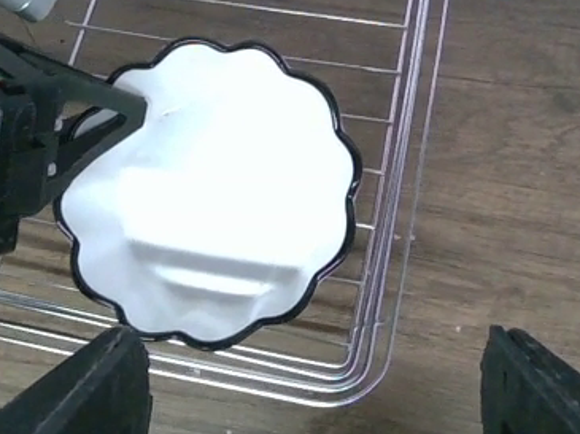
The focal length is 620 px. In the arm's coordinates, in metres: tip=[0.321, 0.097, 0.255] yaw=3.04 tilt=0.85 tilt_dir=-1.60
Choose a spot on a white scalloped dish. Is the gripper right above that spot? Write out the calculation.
White scalloped dish: at (216, 212)
Going straight down, the gripper lands at: (352, 394)
Offset right in the picture ≈ -0.064 m
Offset up in the picture ≈ 0.083 m
Picture right, in the arm's axes = (cos(yaw), sin(yaw)) = (cos(3.04), sin(3.04)) = (-0.995, 0.101)
Picture up, in the arm's axes = (-sin(yaw), cos(yaw)) = (-0.101, -0.995)
Move = offset right × picture right + offset up × picture up = -0.064 × (-0.995, 0.101) + 0.083 × (-0.101, -0.995) = (0.055, -0.089) m
Goal = tip + move = (0.321, 0.097) + (0.055, -0.089) = (0.376, 0.008) m
Length of the move = √(0.055² + (-0.089)²) = 0.105 m
Lined up (within 0.02 m)? 0.105 ≥ 0.02, so no
